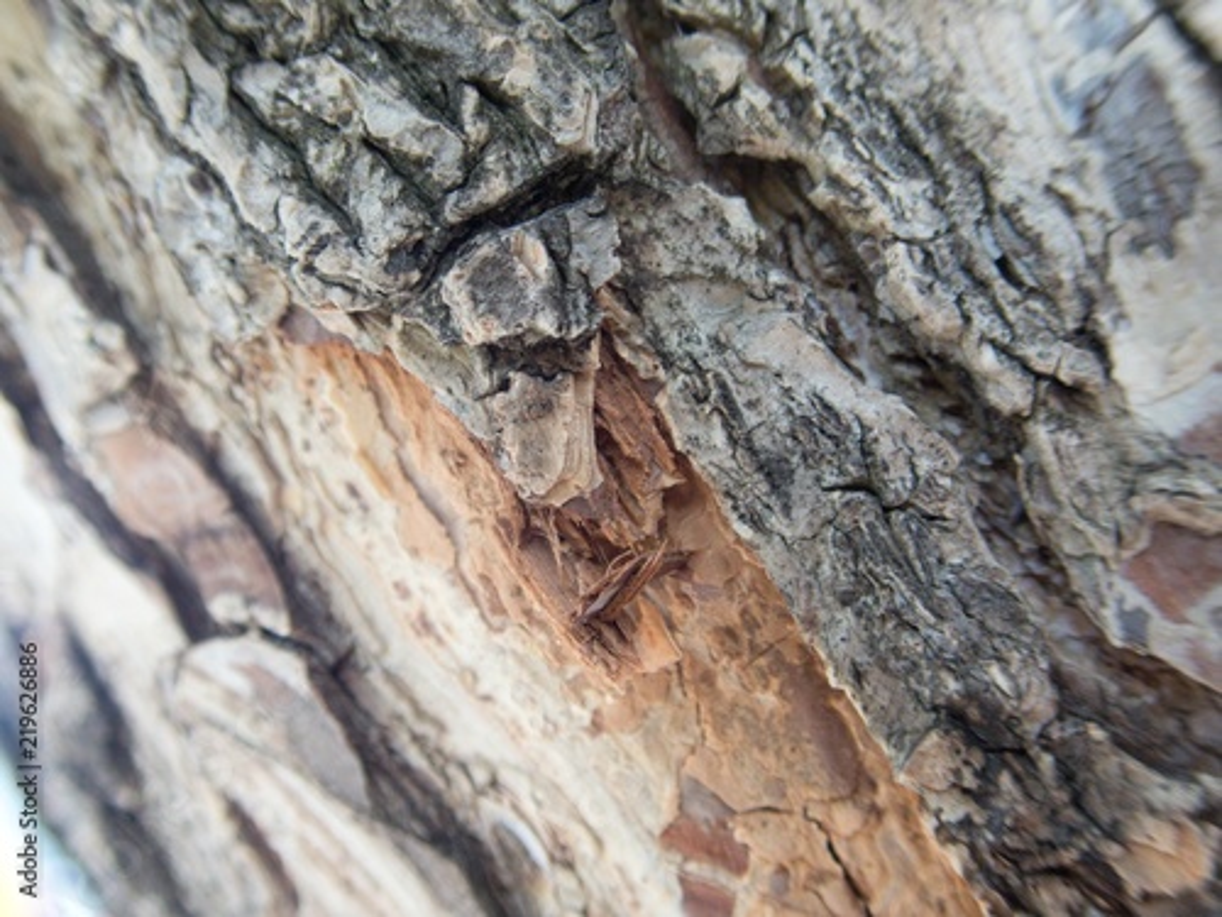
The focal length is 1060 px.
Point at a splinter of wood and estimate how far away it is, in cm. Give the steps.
Position in the image: (626, 583)
Edges: (575, 619), (685, 551)
Apparent span = √((685 - 575)² + (619 - 551)²) = 129 px
Real span ≈ 1.5 cm
Distance from the camera = focal length × real span / apparent span = 1060 × 1.5 / 129 = 12.3 cm
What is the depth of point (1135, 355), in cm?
10.6
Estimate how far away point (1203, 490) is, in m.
0.10
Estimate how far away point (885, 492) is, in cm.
11.3
